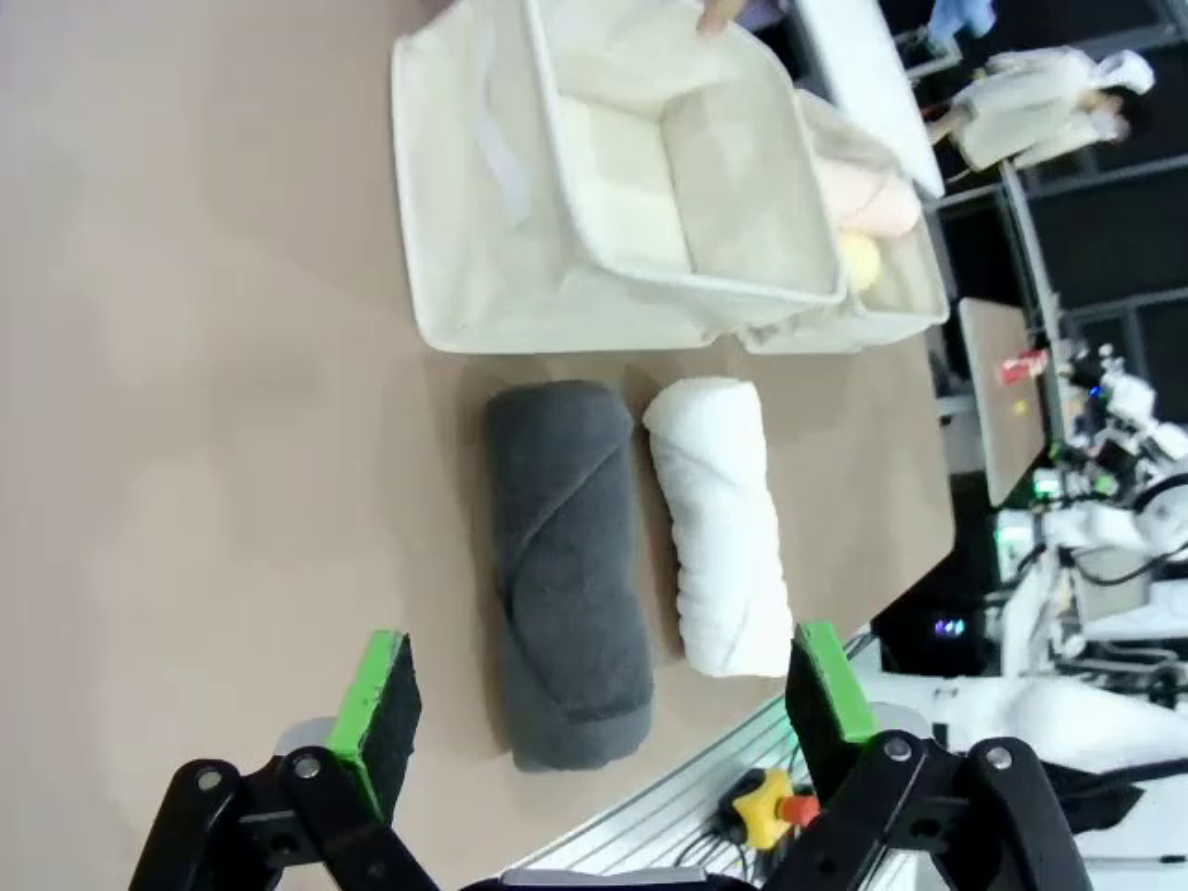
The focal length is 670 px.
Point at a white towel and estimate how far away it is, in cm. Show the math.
Position in the image: (702, 422)
Opposite edges: (697, 380), (741, 674)
Size in the image = √((741 − 697)² + (674 − 380)²) = 297 px
Real size ≈ 20.5 cm
Depth = focal length × real size / size in the image = 670 × 20.5 / 297 = 46.2 cm
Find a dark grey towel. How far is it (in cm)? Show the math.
Position in the image: (559, 437)
Opposite edges: (554, 383), (584, 768)
Size in the image = √((584 − 554)² + (768 − 383)²) = 386 px
Real size ≈ 20.5 cm
Depth = focal length × real size / size in the image = 670 × 20.5 / 386 = 35.6 cm
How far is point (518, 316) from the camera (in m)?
0.35
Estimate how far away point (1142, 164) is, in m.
2.55
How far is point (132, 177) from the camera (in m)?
0.26
